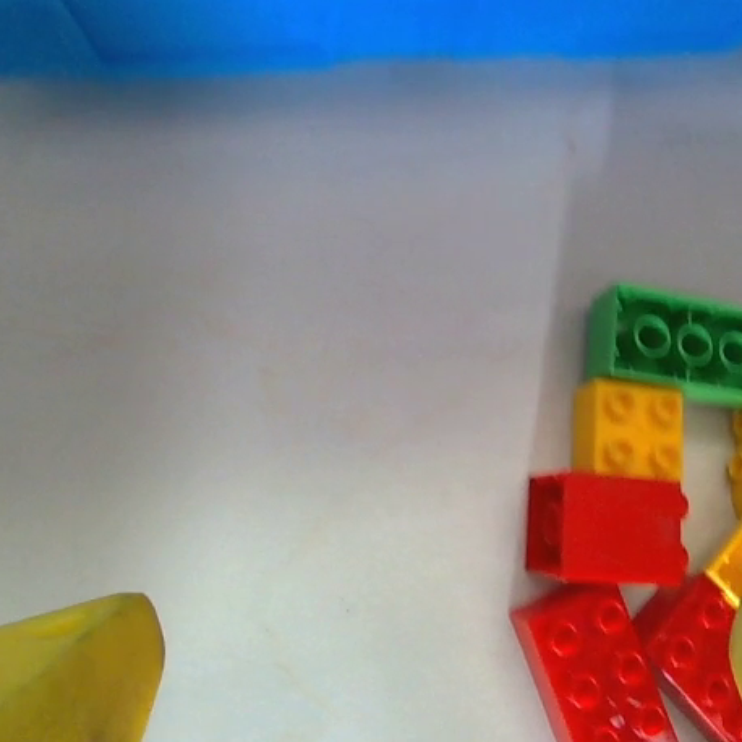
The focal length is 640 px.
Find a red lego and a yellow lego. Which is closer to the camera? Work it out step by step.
Red lego: pixel (598, 527), depth ≈ 18.7 cm
Yellow lego: pixel (626, 422), depth ≈ 20.8 cm
Depths: 18.7 < 20.8
Answer: red lego
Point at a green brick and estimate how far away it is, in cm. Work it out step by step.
Location: (702, 347)
Edge pixels: (677, 386), (694, 298)
Apparent size = sqrt((694 - 677)^2 + (386 - 298)^2) = 90 px
True size ≈ 3.1 cm
Depth = focal length * true size / apparent size = 640 * 3.1 / 90 = 22.0 cm
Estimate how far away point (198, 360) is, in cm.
20.3
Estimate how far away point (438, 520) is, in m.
0.209
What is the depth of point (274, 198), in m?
0.218
